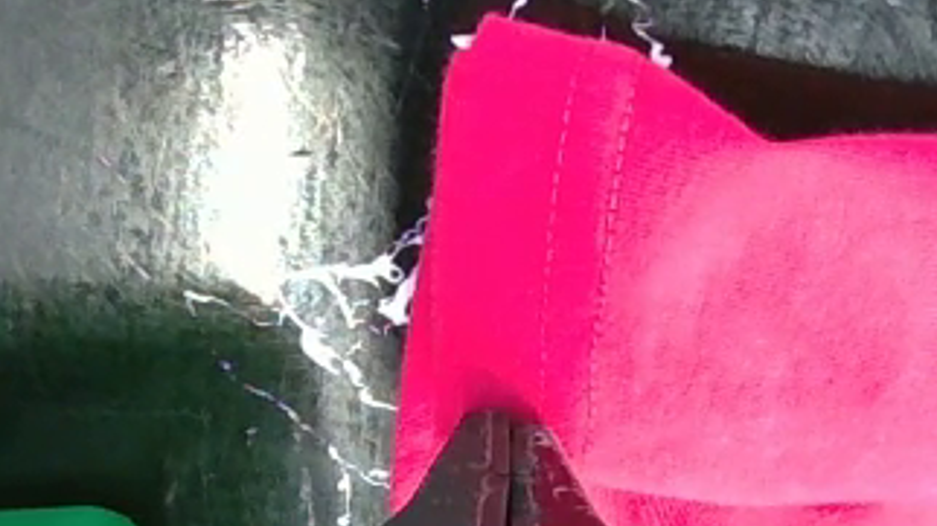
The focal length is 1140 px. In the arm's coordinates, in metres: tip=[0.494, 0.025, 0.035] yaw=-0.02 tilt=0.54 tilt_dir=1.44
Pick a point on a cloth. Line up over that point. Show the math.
Cloth: pixel (909, 393)
Going straight down, the gripper lands at: (505, 387)
Error right in the image ≈ 0.054 m
Error up in the image ≈ 0.006 m
Image right, in the arm's axes = (cos(yaw), sin(yaw)) = (cos(-0.02), sin(-0.02)) = (1.000, -0.020)
Image up, in the arm's axes = (-sin(yaw), cos(yaw)) = (0.020, 1.000)
Move = error right × image right + error up × image up = 0.054 × (1.000, -0.020) + 0.006 × (0.020, 1.000) = (0.054, 0.005) m
Goal = tip + move = (0.494, 0.025) + (0.054, 0.005) = (0.548, 0.030) m
Distance to move = √(0.054² + 0.005²) = 0.054 m
Lined up already (within 0.02 m)? 0.054 ≥ 0.02, so no
